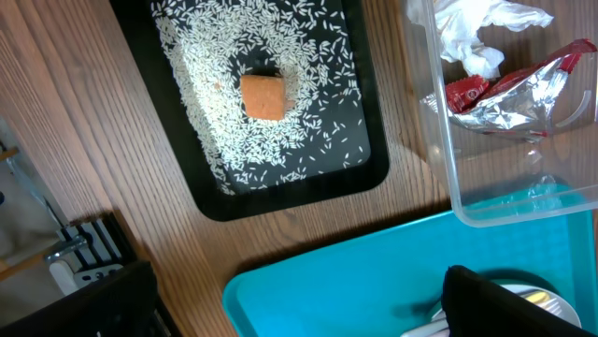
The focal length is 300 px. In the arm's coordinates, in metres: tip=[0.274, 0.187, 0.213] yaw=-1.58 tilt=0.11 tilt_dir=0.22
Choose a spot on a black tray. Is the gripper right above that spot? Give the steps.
Black tray: pixel (222, 207)
Going straight down, the gripper lands at: (304, 128)
Gap right in the picture: about -0.084 m
Gap up in the picture: about -0.082 m
Picture right, in the arm's axes = (cos(yaw), sin(yaw)) = (cos(-1.58), sin(-1.58)) = (-0.009, -1.000)
Picture up, in the arm's axes = (-sin(yaw), cos(yaw)) = (1.000, -0.009)
Move = gap right * picture right + gap up * picture up = -0.084 * (-0.009, -1.000) + (-0.082) * (1.000, -0.009) = (-0.081, 0.085) m
Goal = tip + move = (0.274, 0.187) + (-0.081, 0.085) = (0.193, 0.272) m
Distance to move = sqrt((-0.081)^2 + 0.085^2) = 0.117 m
Lined up (within 0.02 m)? 0.117 >= 0.02, so no
